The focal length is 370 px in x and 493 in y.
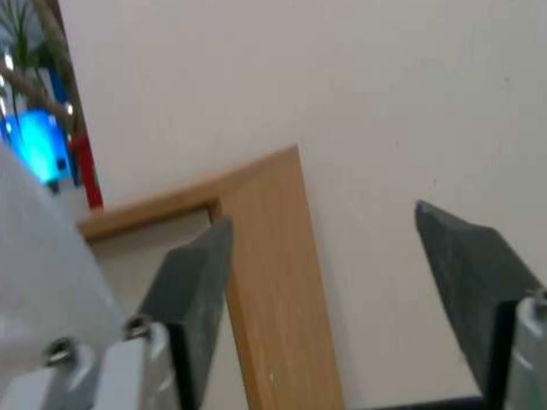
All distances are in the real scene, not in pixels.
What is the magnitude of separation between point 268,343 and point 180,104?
1.410ft

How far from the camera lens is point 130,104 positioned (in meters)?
0.712

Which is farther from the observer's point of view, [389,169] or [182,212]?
[389,169]

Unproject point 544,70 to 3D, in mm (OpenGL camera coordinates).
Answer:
(398, 149, -516)

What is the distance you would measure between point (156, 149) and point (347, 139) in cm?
35.3

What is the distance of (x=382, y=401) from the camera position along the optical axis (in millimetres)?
651

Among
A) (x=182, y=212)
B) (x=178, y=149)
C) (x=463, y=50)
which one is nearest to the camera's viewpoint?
(x=182, y=212)

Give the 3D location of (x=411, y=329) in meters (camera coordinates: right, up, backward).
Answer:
(0.235, -0.159, -0.620)

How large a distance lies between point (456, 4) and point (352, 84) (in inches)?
6.99

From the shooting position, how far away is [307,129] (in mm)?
624

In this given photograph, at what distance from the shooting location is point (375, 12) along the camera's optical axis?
1.875ft

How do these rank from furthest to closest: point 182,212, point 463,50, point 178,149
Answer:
1. point 178,149
2. point 463,50
3. point 182,212

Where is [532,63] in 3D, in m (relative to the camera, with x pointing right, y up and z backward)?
(0.383, 0.156, -0.519)

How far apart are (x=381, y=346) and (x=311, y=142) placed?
0.957 feet

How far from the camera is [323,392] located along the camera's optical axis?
1.723 ft

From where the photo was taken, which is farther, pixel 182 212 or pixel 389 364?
pixel 389 364

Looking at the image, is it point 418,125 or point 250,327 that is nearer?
point 250,327

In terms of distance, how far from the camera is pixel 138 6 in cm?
68.3

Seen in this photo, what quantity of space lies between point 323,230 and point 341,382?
0.213 meters

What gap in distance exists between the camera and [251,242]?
35.9cm

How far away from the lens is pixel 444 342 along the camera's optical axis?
0.608 m

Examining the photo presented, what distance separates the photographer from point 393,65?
1.884ft

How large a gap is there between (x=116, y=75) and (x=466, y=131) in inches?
24.39
